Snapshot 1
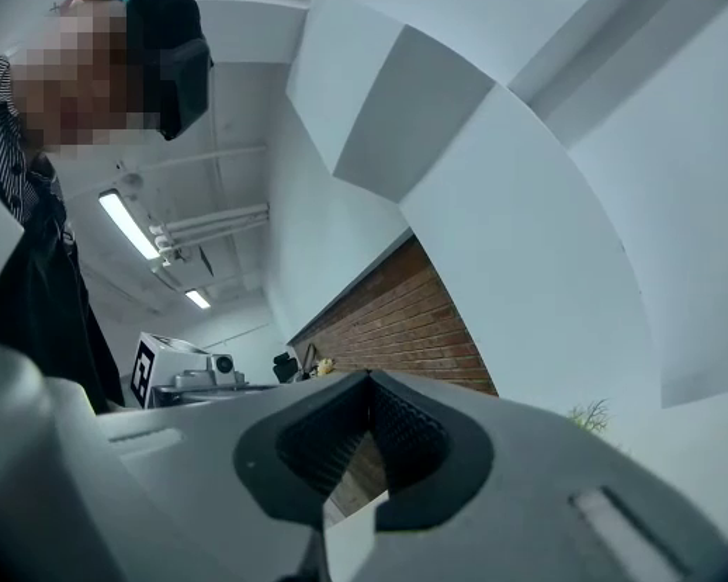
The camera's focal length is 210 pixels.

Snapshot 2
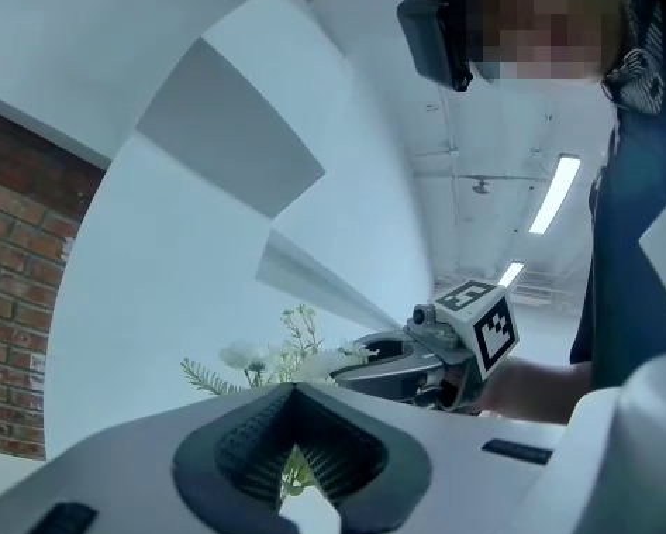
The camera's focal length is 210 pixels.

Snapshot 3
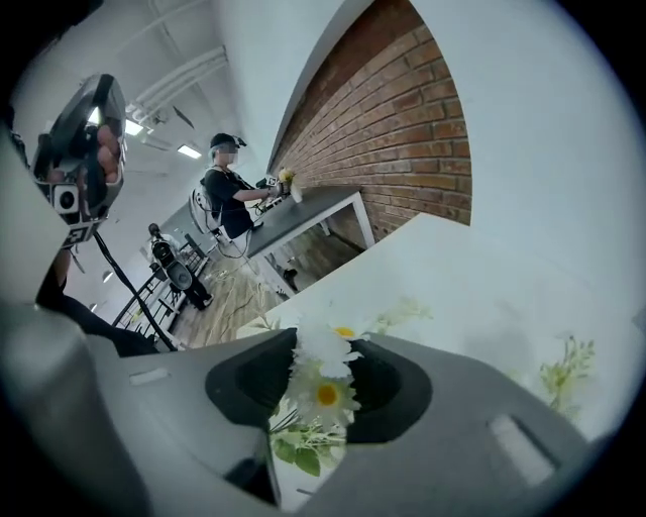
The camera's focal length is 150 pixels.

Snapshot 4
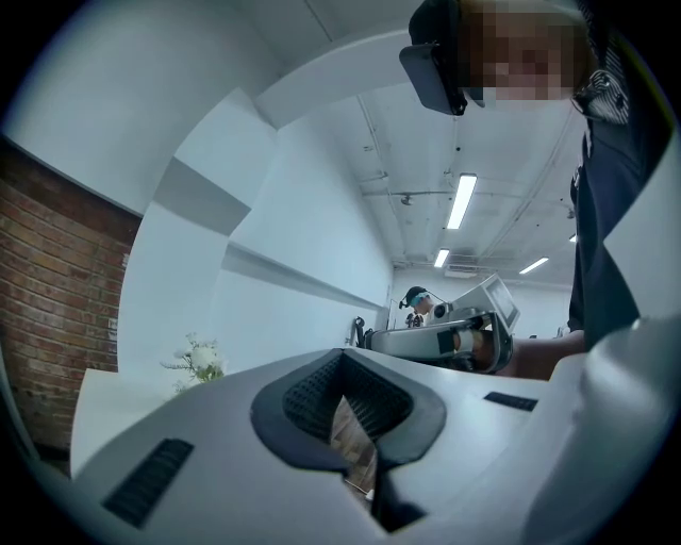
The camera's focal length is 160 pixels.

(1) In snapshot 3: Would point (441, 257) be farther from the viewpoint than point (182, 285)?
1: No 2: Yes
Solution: 1: No
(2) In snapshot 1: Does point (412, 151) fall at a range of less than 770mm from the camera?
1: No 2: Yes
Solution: 2: Yes
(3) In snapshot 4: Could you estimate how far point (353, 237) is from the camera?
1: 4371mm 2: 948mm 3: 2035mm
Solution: 3: 2035mm
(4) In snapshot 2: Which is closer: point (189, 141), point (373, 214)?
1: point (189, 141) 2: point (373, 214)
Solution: 1: point (189, 141)
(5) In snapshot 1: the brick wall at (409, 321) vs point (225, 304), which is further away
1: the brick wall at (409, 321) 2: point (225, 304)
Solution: 2: point (225, 304)
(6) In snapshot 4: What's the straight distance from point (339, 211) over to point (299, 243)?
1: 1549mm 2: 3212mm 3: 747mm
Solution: 3: 747mm
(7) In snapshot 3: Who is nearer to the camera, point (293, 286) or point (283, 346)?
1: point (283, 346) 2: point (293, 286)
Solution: 1: point (283, 346)
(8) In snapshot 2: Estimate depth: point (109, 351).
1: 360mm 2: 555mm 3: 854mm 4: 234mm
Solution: 4: 234mm
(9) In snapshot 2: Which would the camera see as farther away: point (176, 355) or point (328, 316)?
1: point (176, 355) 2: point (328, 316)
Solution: 2: point (328, 316)
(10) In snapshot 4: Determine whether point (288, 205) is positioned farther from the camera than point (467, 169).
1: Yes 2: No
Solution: 2: No
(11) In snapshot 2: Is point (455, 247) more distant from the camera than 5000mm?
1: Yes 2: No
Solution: 2: No
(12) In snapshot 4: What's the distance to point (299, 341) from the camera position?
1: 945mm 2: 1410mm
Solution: 2: 1410mm
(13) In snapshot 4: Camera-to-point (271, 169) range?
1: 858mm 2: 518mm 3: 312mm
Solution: 1: 858mm
